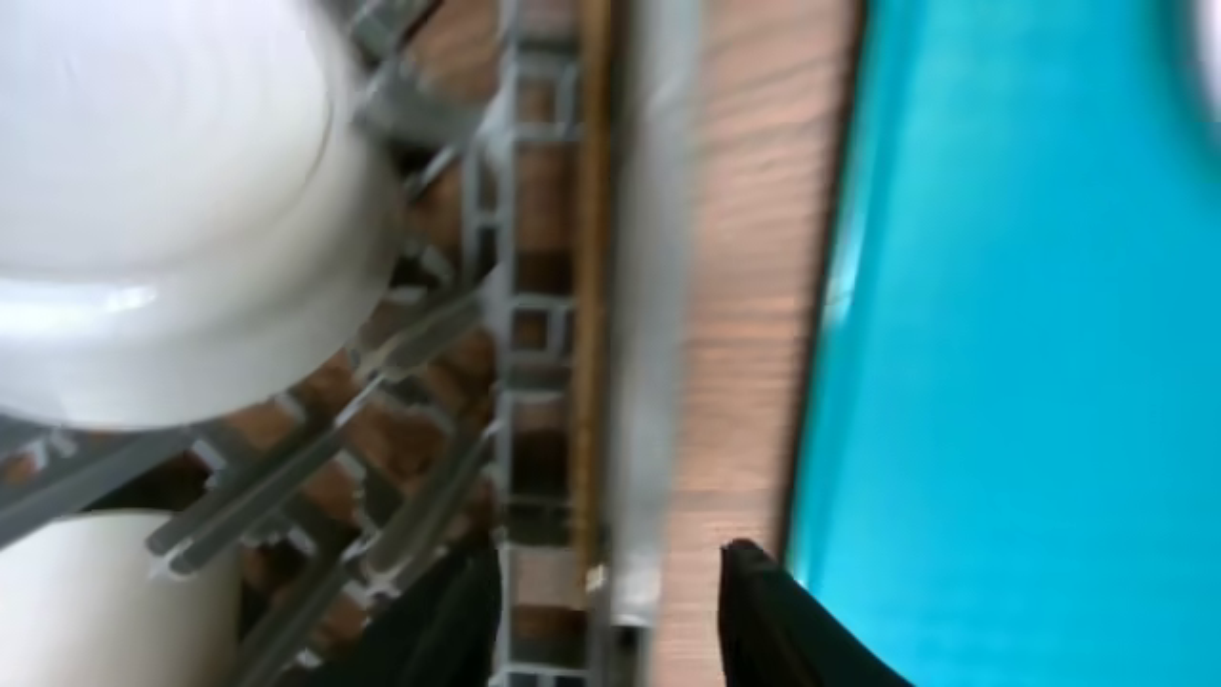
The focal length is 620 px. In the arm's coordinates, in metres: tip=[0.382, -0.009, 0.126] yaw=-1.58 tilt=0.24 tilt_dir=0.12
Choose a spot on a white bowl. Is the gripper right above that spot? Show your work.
White bowl: pixel (201, 207)
Spot straight below the gripper: (621, 367)
Offset right in the image ~ -0.079 m
Offset up in the image ~ 0.053 m
Image right, in the arm's axes = (cos(yaw), sin(yaw)) = (cos(-1.58), sin(-1.58)) = (-0.009, -1.000)
Image up, in the arm's axes = (-sin(yaw), cos(yaw)) = (1.000, -0.009)
Move = offset right * image right + offset up * image up = -0.079 * (-0.009, -1.000) + 0.053 * (1.000, -0.009) = (0.054, 0.079) m
Goal = tip + move = (0.382, -0.009) + (0.054, 0.079) = (0.436, 0.070) m
Distance to move = sqrt(0.054**2 + 0.079**2) = 0.096 m
Lined up (within 0.02 m)? 0.096 >= 0.02, so no
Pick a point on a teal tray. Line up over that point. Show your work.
Teal tray: pixel (1006, 541)
Spot straight below the gripper: (621, 367)
Offset right in the image ~ 0.149 m
Offset up in the image ~ -0.069 m
Image right, in the arm's axes = (cos(yaw), sin(yaw)) = (cos(-1.58), sin(-1.58)) = (-0.009, -1.000)
Image up, in the arm's axes = (-sin(yaw), cos(yaw)) = (1.000, -0.009)
Move = offset right * image right + offset up * image up = 0.149 * (-0.009, -1.000) + (-0.069) * (1.000, -0.009) = (-0.070, -0.148) m
Goal = tip + move = (0.382, -0.009) + (-0.070, -0.148) = (0.312, -0.157) m
Distance to move = sqrt((-0.070)**2 + (-0.148)**2) = 0.164 m
Already lined up (within 0.02 m)? 0.164 >= 0.02, so no
